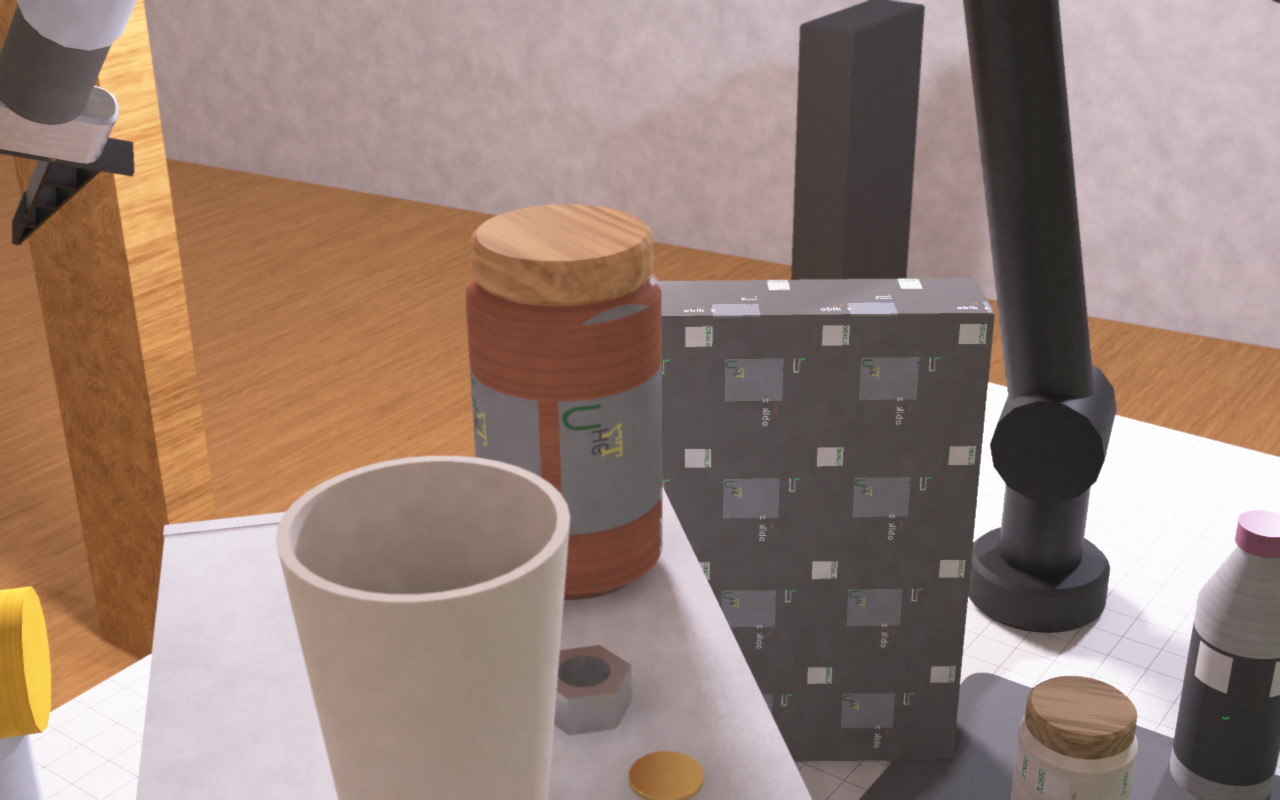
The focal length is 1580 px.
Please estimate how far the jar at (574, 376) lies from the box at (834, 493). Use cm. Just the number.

39.7

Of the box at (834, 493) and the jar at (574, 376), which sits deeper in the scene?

box

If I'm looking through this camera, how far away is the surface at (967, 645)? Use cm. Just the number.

106.6

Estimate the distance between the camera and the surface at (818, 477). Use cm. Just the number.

86.9

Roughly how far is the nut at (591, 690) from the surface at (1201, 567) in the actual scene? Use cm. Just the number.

80.0

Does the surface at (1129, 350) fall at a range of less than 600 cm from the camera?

yes

